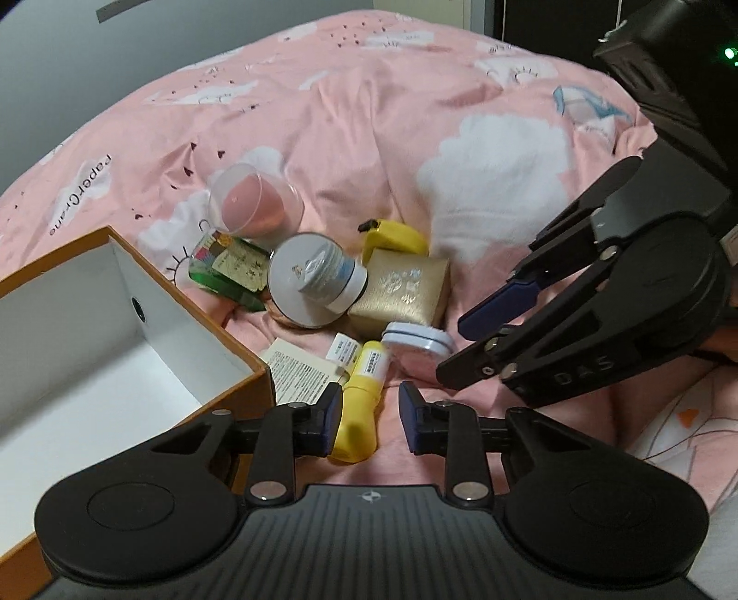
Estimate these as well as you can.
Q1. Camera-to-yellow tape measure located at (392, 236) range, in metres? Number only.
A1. 0.249

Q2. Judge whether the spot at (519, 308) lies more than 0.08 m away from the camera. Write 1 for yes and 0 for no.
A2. 1

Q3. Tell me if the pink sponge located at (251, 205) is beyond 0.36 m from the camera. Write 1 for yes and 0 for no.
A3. 0

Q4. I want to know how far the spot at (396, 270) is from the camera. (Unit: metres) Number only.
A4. 0.241

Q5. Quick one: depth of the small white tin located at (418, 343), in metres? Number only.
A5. 0.200

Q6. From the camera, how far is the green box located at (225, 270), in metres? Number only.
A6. 0.259

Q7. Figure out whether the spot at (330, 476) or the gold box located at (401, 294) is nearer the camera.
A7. spot at (330, 476)

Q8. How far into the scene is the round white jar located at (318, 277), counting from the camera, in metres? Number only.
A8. 0.222

